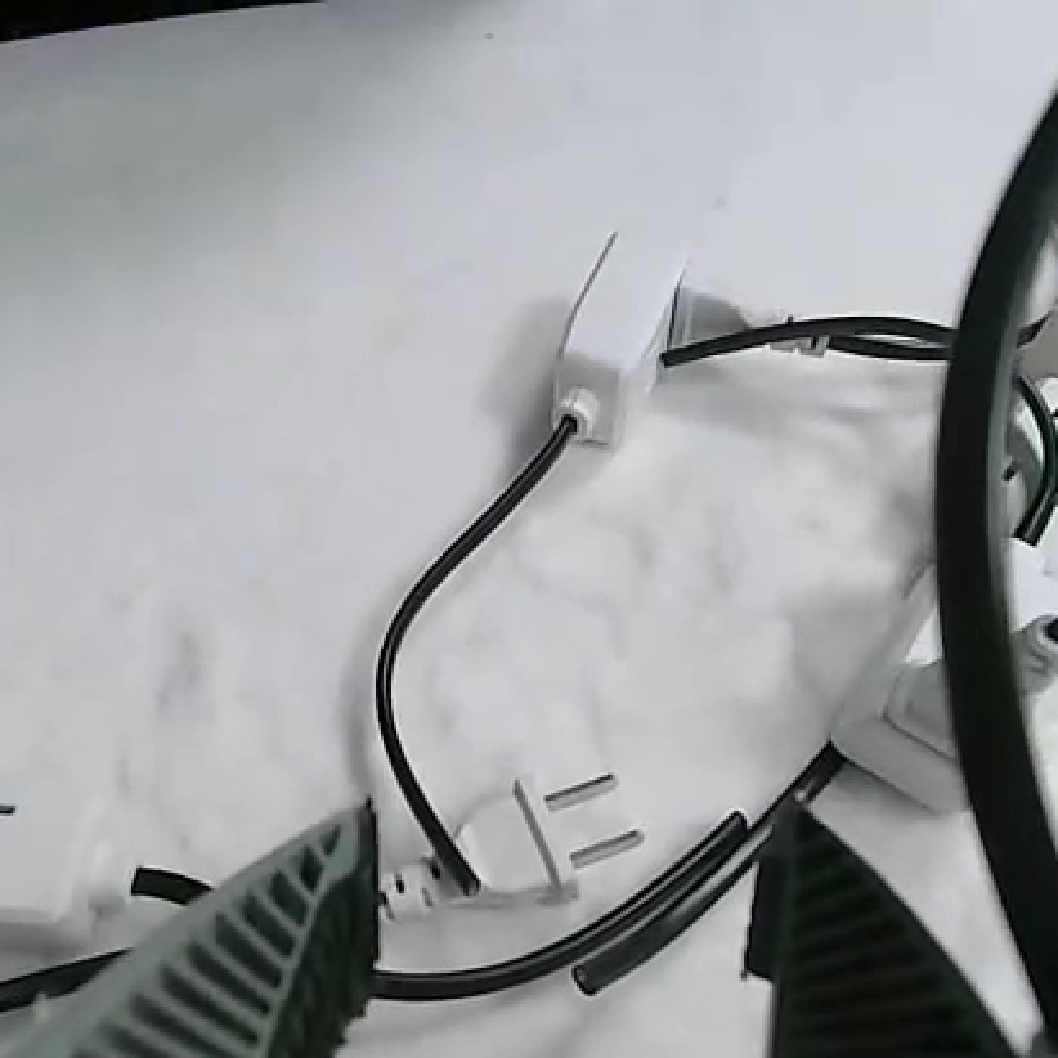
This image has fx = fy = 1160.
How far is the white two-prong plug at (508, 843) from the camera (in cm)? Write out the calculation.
Actual size ≈ 2.1 cm
Edge pixels: (503, 798), (515, 906)
Size in pixels = √((515 − 503)² + (906 − 798)²) = 109 px
Depth = focal length × actual size ÷ size in pixels = 1160 × 2.1 ÷ 109 = 22.3 cm
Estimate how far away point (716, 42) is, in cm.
39.8
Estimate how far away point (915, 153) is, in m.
0.357
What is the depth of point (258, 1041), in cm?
9.3
